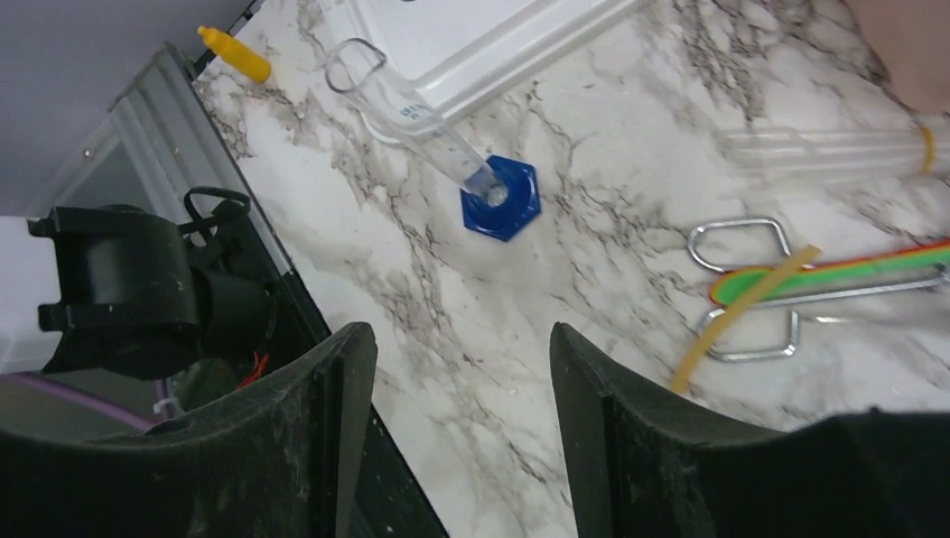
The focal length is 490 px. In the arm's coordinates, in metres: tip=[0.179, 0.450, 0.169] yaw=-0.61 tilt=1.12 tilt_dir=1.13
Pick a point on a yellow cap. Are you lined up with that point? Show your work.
Yellow cap: at (233, 54)
Where the gripper would land if lowered straight down: (559, 354)
Error right in the picture ≈ -0.235 m
Error up in the picture ≈ 0.236 m
Picture right, in the arm's axes = (cos(yaw), sin(yaw)) = (cos(-0.61), sin(-0.61)) = (0.820, -0.573)
Picture up, in the arm's axes = (-sin(yaw), cos(yaw)) = (0.573, 0.820)
Move = error right · picture right + error up · picture up = -0.235 · (0.820, -0.573) + 0.236 · (0.573, 0.820) = (-0.057, 0.328) m
Target = tip + move = (0.179, 0.450) + (-0.057, 0.328) = (0.122, 0.778) m
Length of the move = √((-0.057)² + 0.328²) = 0.333 m
Lined up (within 0.02 m)? 0.333 ≥ 0.02, so no
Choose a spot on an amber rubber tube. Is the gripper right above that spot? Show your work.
Amber rubber tube: at (737, 309)
Where the gripper would land if lowered straight down: (559, 354)
Error right in the picture ≈ 0.096 m
Error up in the picture ≈ 0.020 m
Picture right, in the arm's axes = (cos(yaw), sin(yaw)) = (cos(-0.61), sin(-0.61)) = (0.820, -0.573)
Picture up, in the arm's axes = (-sin(yaw), cos(yaw)) = (0.573, 0.820)
Move = error right · picture right + error up · picture up = 0.096 · (0.820, -0.573) + 0.020 · (0.573, 0.820) = (0.090, -0.039) m
Target = tip + move = (0.179, 0.450) + (0.090, -0.039) = (0.269, 0.411) m
Length of the move = √(0.090² + (-0.039)²) = 0.098 m
Lined up (within 0.02 m)? 0.098 ≥ 0.02, so no
